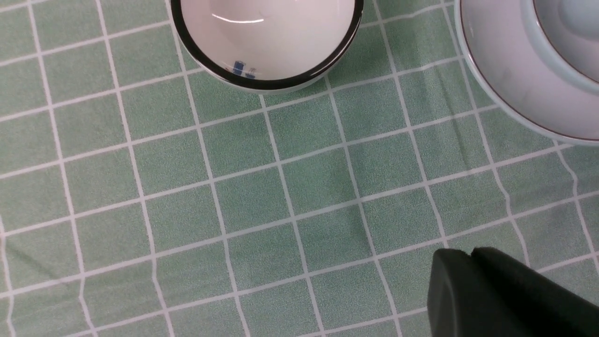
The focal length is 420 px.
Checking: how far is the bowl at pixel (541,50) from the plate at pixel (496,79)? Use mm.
32 millimetres
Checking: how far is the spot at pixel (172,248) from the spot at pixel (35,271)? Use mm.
91 millimetres
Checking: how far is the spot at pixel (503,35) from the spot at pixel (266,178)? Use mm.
190 millimetres
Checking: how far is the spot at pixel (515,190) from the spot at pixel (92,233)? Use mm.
289 millimetres
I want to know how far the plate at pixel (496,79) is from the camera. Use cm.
Approximately 28.4 centimetres.
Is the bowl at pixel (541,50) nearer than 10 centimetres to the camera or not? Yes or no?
No
